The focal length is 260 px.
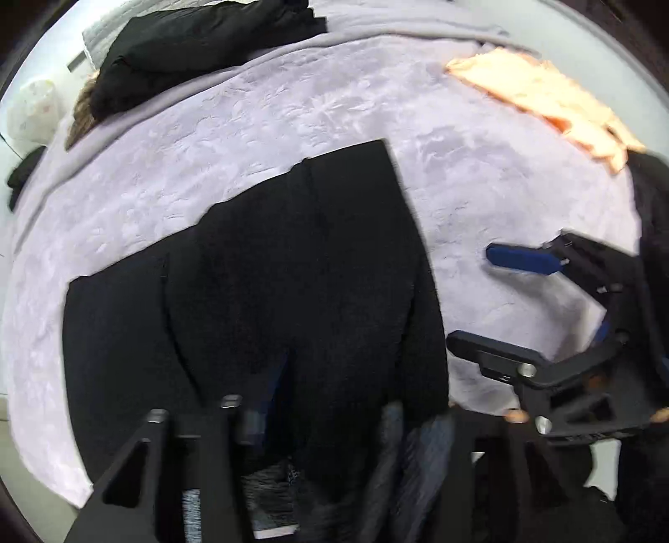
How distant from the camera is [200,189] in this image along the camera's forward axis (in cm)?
22.0

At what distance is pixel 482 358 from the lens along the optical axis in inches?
4.51

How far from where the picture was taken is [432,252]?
0.624ft

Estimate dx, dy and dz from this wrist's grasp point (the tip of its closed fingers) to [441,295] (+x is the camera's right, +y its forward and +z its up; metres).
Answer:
(0.079, 0.050, 0.027)

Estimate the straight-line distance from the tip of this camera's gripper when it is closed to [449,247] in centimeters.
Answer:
12.7

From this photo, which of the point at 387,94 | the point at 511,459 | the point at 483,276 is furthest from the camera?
the point at 387,94

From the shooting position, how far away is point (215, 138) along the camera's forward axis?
0.253m

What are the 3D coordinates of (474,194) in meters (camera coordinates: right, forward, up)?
(0.127, 0.201, 0.083)

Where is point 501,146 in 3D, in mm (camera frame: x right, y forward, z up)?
(184, 211, 153)

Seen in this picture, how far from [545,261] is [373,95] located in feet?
0.902

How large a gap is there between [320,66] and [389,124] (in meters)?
0.190

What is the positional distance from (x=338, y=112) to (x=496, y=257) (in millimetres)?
231

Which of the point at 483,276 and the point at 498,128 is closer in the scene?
the point at 483,276

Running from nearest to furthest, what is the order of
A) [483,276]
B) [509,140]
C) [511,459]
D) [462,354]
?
1. [511,459]
2. [462,354]
3. [483,276]
4. [509,140]

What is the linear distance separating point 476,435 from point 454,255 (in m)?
0.154

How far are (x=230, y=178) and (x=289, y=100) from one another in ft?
0.500

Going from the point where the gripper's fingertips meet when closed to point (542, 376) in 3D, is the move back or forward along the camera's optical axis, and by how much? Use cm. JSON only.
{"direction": "back", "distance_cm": 4.6}

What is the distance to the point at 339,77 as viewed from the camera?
0.280m

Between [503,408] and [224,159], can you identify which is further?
[224,159]

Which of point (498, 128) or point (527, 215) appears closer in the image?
point (527, 215)

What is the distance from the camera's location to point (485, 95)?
0.260m

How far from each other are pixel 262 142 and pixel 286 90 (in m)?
0.118

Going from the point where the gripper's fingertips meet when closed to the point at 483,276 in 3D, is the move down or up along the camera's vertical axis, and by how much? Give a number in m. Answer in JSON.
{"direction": "up", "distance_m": 0.041}

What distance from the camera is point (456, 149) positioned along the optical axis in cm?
21.4

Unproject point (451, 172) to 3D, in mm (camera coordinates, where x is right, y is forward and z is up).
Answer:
(108, 206, 105)

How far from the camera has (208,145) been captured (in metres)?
0.248

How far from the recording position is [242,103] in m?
0.270
